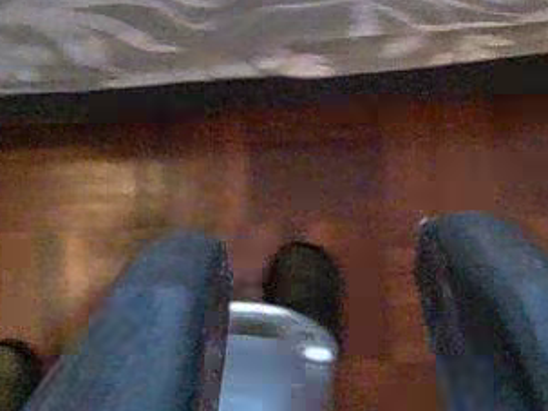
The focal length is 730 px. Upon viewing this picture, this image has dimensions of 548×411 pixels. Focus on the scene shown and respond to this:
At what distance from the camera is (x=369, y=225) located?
673 millimetres

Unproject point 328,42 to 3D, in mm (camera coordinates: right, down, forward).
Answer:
(33, -100, 444)

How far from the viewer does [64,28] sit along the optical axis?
0.401 metres

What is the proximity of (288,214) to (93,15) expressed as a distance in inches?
13.06

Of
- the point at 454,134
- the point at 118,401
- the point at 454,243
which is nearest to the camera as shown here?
the point at 118,401

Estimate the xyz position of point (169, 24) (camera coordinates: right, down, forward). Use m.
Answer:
(-0.058, -0.100, 0.404)

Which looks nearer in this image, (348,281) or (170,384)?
(170,384)

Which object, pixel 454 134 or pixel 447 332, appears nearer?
pixel 447 332

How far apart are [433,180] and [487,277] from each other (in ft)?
1.984

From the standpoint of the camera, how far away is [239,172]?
68.3cm

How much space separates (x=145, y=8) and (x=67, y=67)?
0.095 meters

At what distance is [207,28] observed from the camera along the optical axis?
16.22 inches

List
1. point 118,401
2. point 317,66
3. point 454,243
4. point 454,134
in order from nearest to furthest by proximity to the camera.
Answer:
point 118,401 → point 454,243 → point 317,66 → point 454,134

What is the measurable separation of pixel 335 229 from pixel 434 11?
29.7 cm

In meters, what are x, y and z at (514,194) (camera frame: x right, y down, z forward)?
(0.222, -0.010, 0.662)

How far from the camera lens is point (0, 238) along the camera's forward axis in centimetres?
70.2

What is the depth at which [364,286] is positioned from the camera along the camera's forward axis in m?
0.674

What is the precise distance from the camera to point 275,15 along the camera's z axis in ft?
1.323

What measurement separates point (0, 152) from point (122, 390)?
0.687m

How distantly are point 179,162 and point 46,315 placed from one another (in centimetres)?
19.4

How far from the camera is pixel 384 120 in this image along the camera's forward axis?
2.194 feet

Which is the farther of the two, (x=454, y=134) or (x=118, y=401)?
(x=454, y=134)

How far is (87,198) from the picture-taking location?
69.4 centimetres
